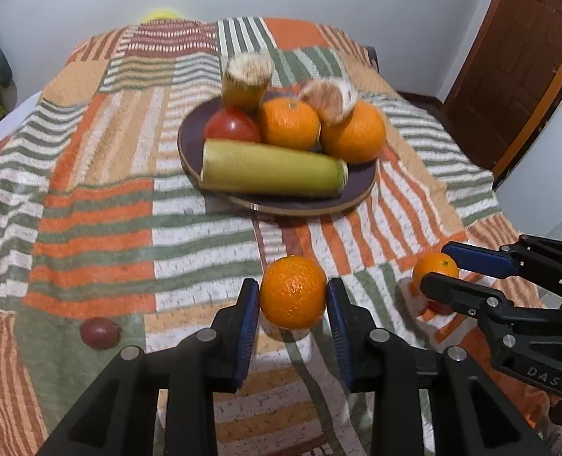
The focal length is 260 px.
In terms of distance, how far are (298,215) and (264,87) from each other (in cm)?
9.5

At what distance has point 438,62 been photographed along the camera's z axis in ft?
4.717

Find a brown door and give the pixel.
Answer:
[518, 58]

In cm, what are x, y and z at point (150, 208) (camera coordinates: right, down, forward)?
(-10.1, -1.4, 18.3)

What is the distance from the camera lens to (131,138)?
22.5 cm

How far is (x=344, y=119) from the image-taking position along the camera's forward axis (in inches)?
7.98

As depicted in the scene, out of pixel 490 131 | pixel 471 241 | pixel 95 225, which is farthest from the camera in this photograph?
pixel 490 131

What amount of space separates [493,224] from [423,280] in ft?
0.692

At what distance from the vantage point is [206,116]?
0.240 meters

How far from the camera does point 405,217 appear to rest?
22.8 centimetres

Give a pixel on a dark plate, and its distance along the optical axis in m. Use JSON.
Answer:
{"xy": [353, 197], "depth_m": 0.206}

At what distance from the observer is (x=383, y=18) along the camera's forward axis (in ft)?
3.561

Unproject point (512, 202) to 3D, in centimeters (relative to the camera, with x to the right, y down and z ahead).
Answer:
(111.5, -11.5, 88.4)

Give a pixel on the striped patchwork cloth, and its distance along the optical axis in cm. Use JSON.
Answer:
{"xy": [95, 218], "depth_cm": 16.9}

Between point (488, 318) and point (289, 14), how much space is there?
1.446 m

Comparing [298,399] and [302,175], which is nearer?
[298,399]

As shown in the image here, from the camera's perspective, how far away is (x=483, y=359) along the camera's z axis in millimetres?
147

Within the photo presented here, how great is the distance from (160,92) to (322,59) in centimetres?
27.0

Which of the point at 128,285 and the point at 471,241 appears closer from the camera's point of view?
the point at 128,285

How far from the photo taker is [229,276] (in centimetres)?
16.5
